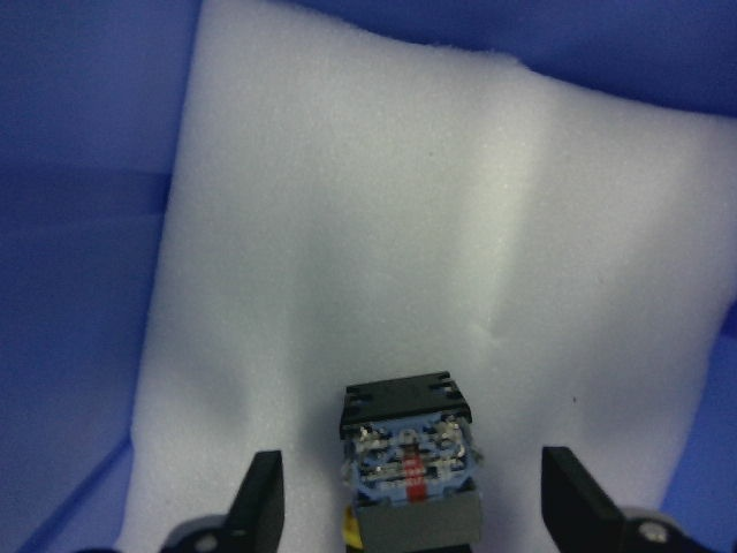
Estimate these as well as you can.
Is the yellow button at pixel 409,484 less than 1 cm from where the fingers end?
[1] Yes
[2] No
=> 2
